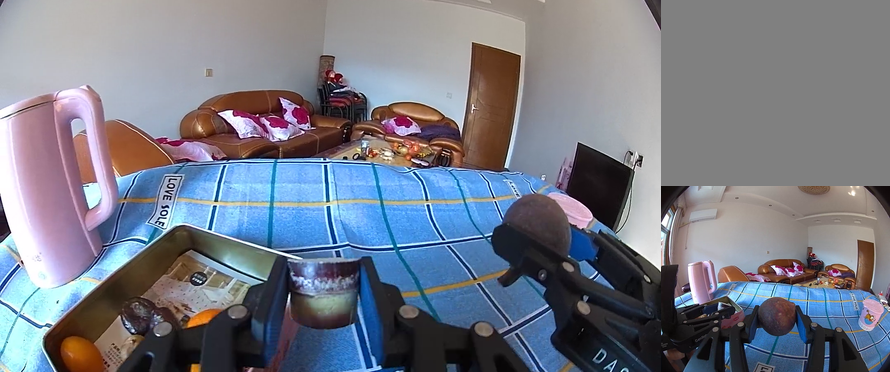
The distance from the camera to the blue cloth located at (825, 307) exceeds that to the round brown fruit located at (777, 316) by 0.21m.
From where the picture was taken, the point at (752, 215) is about 2.03m away.
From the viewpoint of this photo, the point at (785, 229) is 2.92m away.
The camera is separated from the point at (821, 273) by 3.00m.
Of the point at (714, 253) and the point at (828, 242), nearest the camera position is the point at (714, 253).
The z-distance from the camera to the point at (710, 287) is 0.37m.
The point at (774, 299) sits 0.10m from the camera.
